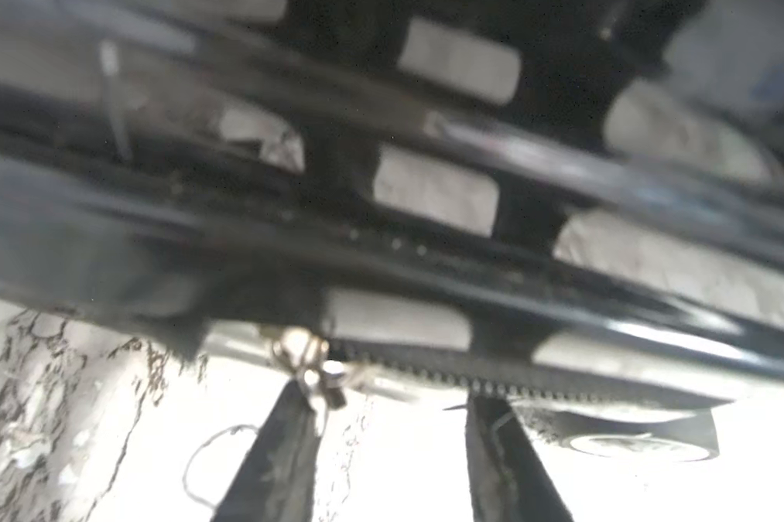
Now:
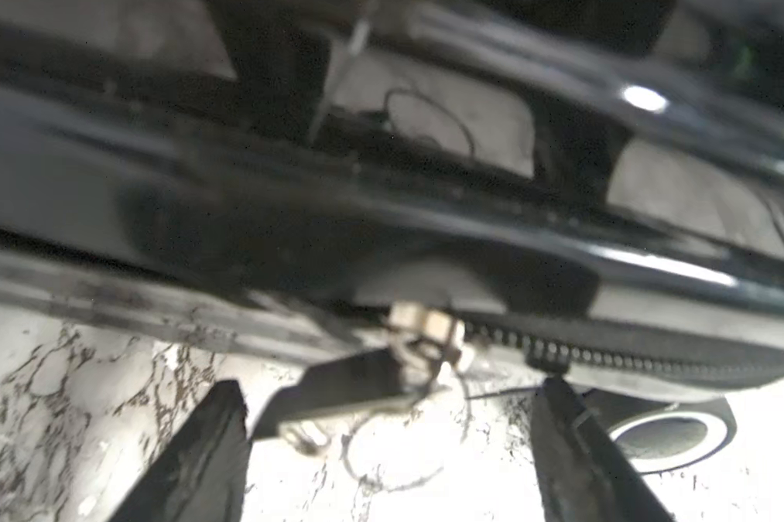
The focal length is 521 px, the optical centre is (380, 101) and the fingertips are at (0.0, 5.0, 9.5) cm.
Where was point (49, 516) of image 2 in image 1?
[46, 444]
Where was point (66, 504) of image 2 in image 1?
[63, 435]
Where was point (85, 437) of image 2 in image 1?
[81, 376]
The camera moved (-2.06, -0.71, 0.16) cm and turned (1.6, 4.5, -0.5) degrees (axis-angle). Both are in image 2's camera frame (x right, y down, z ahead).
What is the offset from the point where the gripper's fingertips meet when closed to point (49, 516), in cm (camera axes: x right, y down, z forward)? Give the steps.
Same point in image 1: (46, 444)
Lens distortion: small
With the camera's turn undone = (46, 444) rotated by (-1.6, -4.5, 0.5) degrees = (-26, 483)
Disparity in x = -26 - 49 = -75 px
Pixels from centre = -26 - 380 = -406 px
Depth = (focal length * move right - pixels from centre * move ahead) / disparity = (521 * (-2.06) - (-406) * 0.16) / (-75) = (-1073.26 - (-64.96)) / (-75) = -1008.3 / (-75) = 13.4 cm
Right of the camera: about -8.6 cm
Down from the camera: about 10.0 cm
From the fingertips = (right, down, depth) - fingertips = (-8.6, 10.0, 13.4) - (0.0, 5.0, 9.5) = (-8.6, 5.0, 3.9) cm
Between the fingers? no
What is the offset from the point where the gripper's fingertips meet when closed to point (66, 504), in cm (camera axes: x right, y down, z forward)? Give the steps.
Same point in image 1: (63, 435)
Lens distortion: small
With the camera's turn undone = (63, 435) rotated by (-1.6, -4.5, 0.5) degrees = (-6, 472)
Disparity in x = -6 - 66 = -72 px
Pixels from centre = -6 - 380 = -386 px
Depth = (focal length * move right - pixels from centre * move ahead) / disparity = (521 * (-2.06) - (-386) * 0.16) / (-72) = (-1073.26 - (-61.76)) / (-72) = -1011.5 / (-72) = 14.0 cm
Right of the camera: about -8.5 cm
Down from the camera: about 10.2 cm
From the fingertips = (right, down, depth) - fingertips = (-8.5, 10.2, 14.0) - (0.0, 5.0, 9.5) = (-8.5, 5.2, 4.5) cm
Between the fingers? no
